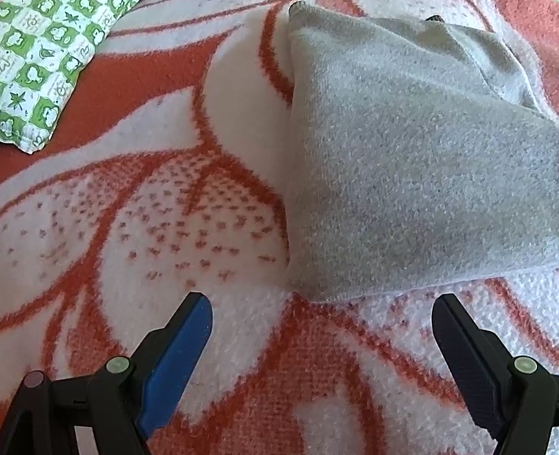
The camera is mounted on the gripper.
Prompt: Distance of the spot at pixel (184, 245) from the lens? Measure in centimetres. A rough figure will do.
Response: About 22 cm

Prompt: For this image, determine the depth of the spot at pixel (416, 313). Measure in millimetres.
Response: About 181 mm

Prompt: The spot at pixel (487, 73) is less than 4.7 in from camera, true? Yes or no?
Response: No

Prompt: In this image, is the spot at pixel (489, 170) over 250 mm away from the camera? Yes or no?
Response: No

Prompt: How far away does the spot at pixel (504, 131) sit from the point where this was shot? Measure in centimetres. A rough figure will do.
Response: About 18 cm

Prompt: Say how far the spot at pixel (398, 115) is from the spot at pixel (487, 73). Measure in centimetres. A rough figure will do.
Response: About 13 cm

